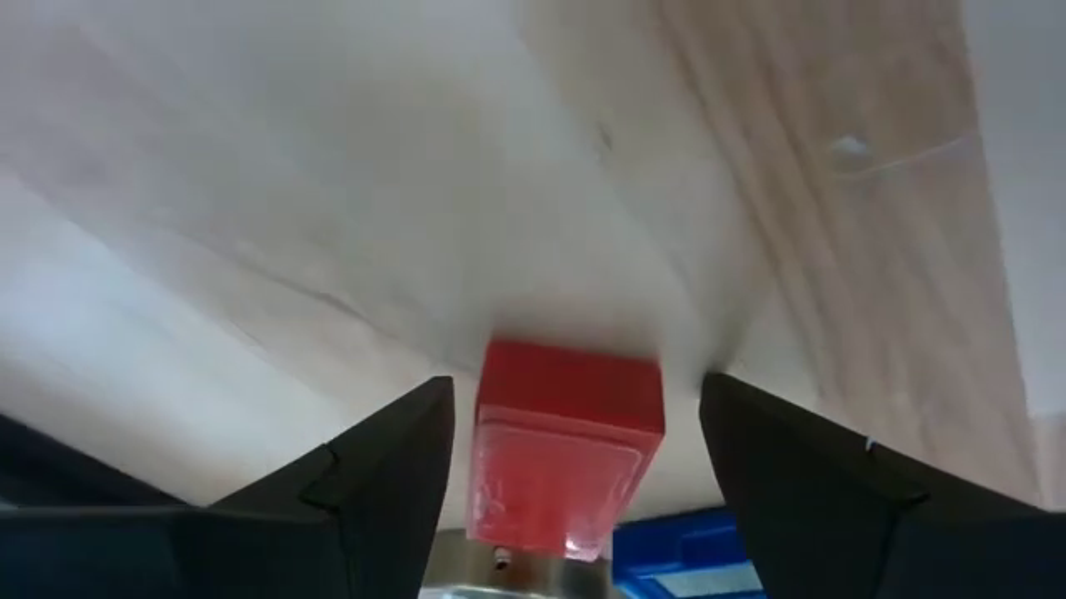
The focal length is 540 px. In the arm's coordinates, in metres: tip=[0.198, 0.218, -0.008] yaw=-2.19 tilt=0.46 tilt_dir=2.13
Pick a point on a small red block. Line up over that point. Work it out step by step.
Small red block: pixel (567, 436)
Going straight down, the gripper lands at: (586, 399)
Error right in the picture ≈ -0.002 m
Error up in the picture ≈ 0.000 m
Picture right, in the arm's axes = (cos(yaw), sin(yaw)) = (cos(-2.19), sin(-2.19)) = (-0.580, -0.814)
Picture up, in the arm's axes = (-sin(yaw), cos(yaw)) = (0.814, -0.580)
Move = error right × picture right + error up × picture up = -0.002 × (-0.580, -0.814) + 0.000 × (0.814, -0.580) = (0.001, 0.002) m
New position = tip + move = (0.198, 0.218) + (0.001, 0.002) = (0.199, 0.220) m
Distance to move = √(0.001² + 0.002²) = 0.002 m
Lined up before the move (within 0.02 m)? 0.002 < 0.02, so yes
